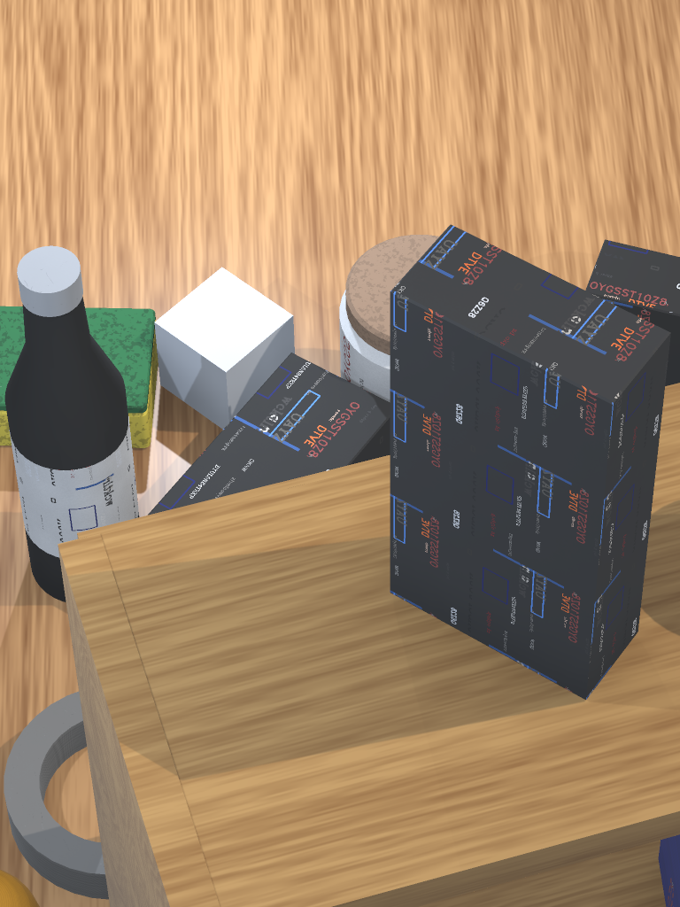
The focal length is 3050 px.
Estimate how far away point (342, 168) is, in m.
1.800
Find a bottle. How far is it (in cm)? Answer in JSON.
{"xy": [65, 418], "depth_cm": 149.2}
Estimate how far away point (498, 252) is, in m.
1.096
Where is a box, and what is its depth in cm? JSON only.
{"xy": [521, 457], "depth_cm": 110.7}
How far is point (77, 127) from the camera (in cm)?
182.4
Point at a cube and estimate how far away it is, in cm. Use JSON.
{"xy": [221, 345], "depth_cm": 164.6}
